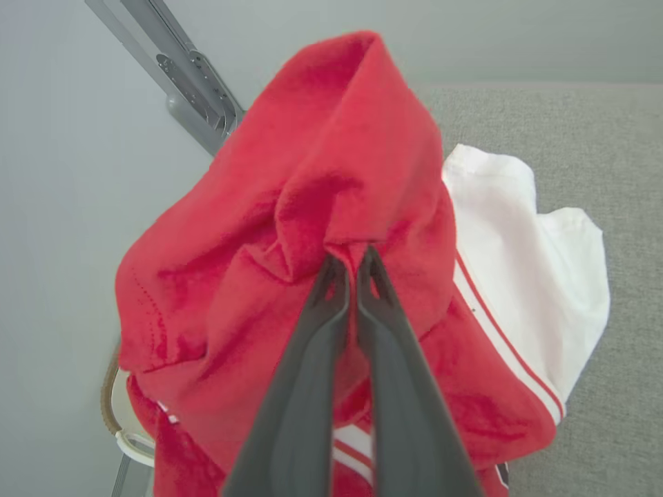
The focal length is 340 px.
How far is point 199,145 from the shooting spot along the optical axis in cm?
67.7

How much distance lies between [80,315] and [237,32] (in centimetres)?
52.7

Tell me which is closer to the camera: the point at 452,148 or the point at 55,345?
the point at 452,148

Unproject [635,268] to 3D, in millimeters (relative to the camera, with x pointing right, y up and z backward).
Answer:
(168, -11, -177)

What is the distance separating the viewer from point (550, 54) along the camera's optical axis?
464 millimetres

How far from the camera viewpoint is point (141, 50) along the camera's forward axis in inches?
21.04

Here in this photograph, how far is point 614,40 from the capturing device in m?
0.42

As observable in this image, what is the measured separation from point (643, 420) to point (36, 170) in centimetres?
58.9

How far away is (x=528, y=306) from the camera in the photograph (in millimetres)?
169

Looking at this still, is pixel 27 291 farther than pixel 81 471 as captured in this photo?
No

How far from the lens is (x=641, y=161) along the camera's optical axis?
0.667 ft

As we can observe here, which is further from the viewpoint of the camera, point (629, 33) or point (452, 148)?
point (629, 33)

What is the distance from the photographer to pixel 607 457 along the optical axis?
0.493 ft

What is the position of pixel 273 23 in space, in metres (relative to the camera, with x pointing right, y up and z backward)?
(-0.098, 0.380, -0.551)

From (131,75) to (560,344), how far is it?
64.1 cm

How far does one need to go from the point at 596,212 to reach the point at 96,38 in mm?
626

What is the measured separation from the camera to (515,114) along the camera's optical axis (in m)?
0.25
